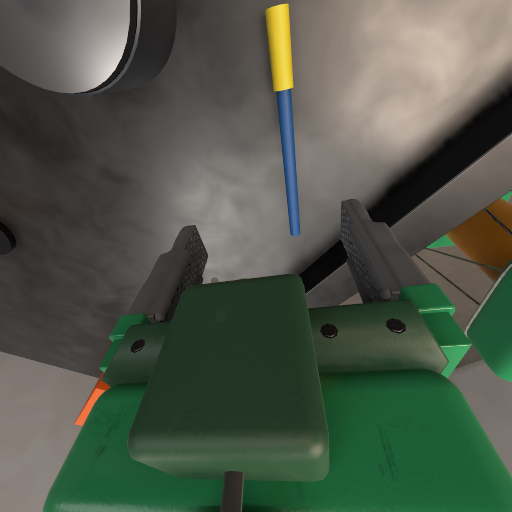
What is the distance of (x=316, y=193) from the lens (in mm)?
245

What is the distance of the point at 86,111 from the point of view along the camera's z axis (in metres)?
0.206

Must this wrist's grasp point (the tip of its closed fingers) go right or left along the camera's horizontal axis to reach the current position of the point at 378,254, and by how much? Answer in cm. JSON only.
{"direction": "right", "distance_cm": 4.5}

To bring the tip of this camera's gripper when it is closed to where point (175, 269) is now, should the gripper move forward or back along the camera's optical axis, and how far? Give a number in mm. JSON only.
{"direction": "back", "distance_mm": 36}

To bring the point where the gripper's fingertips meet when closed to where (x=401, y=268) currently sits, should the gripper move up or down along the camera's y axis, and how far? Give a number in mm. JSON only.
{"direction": "down", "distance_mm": 22}

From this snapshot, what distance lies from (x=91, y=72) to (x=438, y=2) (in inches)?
9.01

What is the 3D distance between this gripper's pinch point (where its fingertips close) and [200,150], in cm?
12.4

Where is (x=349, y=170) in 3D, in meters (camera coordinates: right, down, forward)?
(0.093, -0.085, 0.228)

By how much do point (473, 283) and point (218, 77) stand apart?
6.417 feet

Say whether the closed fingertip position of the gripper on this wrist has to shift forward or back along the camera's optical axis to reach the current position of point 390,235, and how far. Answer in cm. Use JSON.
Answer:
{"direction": "back", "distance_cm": 5.1}

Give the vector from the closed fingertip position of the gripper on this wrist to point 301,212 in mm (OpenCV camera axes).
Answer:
(43, -32, 103)

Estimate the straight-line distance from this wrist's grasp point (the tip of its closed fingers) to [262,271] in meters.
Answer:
0.168

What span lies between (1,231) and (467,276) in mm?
2018

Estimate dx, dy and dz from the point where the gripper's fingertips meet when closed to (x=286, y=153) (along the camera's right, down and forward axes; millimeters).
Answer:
(19, -76, 52)

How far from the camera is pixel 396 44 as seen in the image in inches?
6.67

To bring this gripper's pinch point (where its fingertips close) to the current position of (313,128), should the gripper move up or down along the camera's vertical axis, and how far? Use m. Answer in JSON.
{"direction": "up", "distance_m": 0.097}

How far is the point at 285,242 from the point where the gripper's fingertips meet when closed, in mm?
134

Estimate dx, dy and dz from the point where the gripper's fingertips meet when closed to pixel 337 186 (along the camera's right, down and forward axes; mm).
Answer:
(76, -55, 82)

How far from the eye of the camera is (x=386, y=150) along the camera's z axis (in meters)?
0.215

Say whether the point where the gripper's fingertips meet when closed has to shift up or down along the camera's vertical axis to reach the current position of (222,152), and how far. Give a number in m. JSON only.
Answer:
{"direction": "up", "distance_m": 0.083}
